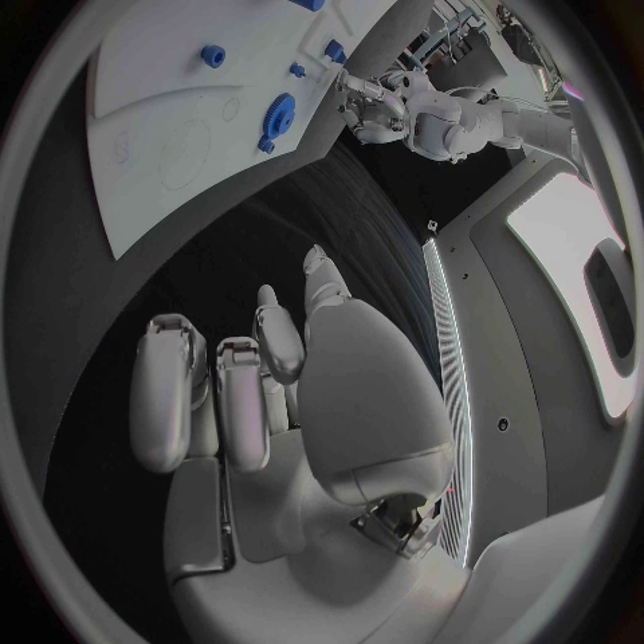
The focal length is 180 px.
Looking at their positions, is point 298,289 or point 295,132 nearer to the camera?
point 295,132

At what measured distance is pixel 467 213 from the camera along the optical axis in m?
2.065

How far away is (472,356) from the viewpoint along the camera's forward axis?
4.018 ft

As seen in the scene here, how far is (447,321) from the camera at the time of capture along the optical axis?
1.658m

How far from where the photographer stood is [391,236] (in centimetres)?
162.7

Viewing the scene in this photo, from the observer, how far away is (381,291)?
3.436ft

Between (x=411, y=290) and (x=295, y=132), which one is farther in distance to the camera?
(x=411, y=290)

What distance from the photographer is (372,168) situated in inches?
87.64

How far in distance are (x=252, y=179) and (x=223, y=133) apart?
0.165 meters

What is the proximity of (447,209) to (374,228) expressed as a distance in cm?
209.4

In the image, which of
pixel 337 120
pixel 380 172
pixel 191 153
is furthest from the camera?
pixel 380 172

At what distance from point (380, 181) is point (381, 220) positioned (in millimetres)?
1165

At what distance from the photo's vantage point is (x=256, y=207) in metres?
0.600

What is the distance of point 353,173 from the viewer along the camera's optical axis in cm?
161.7

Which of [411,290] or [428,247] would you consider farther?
[428,247]

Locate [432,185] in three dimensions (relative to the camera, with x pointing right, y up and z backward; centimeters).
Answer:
(180.5, 170.5, -216.9)

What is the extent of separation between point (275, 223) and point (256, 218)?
0.079 m

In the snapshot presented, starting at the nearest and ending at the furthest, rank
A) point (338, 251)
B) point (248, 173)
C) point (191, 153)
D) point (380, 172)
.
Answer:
point (191, 153) < point (248, 173) < point (338, 251) < point (380, 172)

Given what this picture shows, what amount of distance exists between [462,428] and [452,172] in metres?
2.861

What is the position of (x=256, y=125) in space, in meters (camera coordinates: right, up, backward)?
(-0.080, 0.212, -0.179)

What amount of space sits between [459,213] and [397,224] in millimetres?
1447

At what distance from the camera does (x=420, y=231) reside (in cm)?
259.5

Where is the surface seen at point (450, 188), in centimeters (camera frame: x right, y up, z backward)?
(211.1, 170.0, -210.0)
